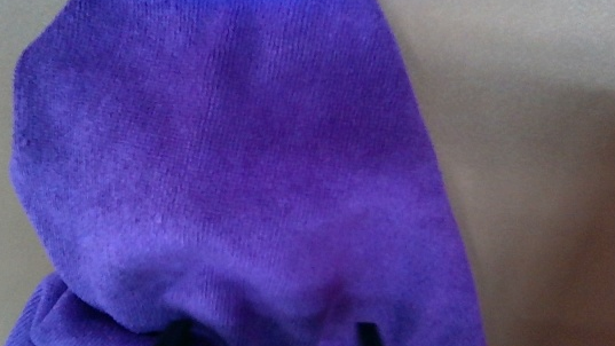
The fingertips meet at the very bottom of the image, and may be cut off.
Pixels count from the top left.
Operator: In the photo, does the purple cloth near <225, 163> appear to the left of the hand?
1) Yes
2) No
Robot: 1) Yes
